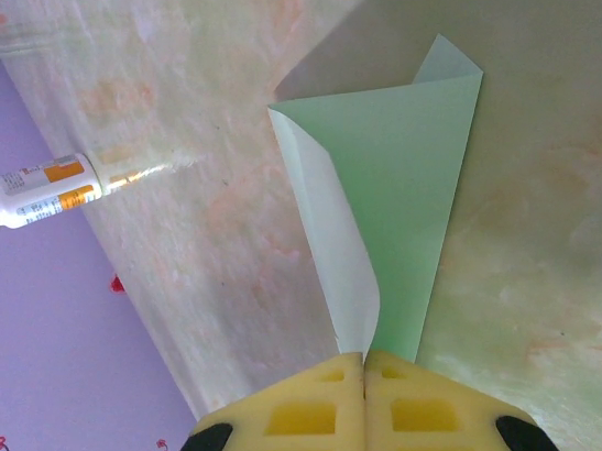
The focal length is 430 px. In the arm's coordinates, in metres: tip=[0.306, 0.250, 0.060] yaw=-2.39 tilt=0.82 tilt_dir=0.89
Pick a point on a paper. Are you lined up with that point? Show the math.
Paper: pixel (407, 193)
Where the gripper would land if lowered vertically: (482, 273)
Gap right in the picture ~ -0.019 m
Gap up in the picture ~ 0.022 m
Picture right, in the arm's axes = (cos(yaw), sin(yaw)) = (cos(-2.39), sin(-2.39)) = (-0.731, -0.683)
Picture up, in the arm's axes = (-sin(yaw), cos(yaw)) = (0.683, -0.731)
Move = gap right * picture right + gap up * picture up = -0.019 * (-0.731, -0.683) + 0.022 * (0.683, -0.731) = (0.029, -0.003) m
Target = tip + move = (0.306, 0.250) + (0.029, -0.003) = (0.335, 0.247) m
Distance to move = sqrt(0.029**2 + (-0.003)**2) = 0.029 m
Lined up (within 0.02 m)? 0.029 >= 0.02, so no
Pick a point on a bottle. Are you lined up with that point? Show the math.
Bottle: pixel (50, 190)
Where the gripper would land if lowered vertically: (482, 273)
Gap right in the picture ~ -0.419 m
Gap up in the picture ~ -0.110 m (measured parallel to the ground, though from here the point appears above the landing spot)
Picture right, in the arm's axes = (cos(yaw), sin(yaw)) = (cos(-2.39), sin(-2.39)) = (-0.731, -0.683)
Picture up, in the arm's axes = (-sin(yaw), cos(yaw)) = (0.683, -0.731)
Move = gap right * picture right + gap up * picture up = -0.419 * (-0.731, -0.683) + (-0.110) * (0.683, -0.731) = (0.231, 0.367) m
Target = tip + move = (0.306, 0.250) + (0.231, 0.367) = (0.537, 0.617) m
Distance to move = sqrt(0.231**2 + 0.367**2) = 0.434 m
Lined up (within 0.02 m)? 0.434 >= 0.02, so no
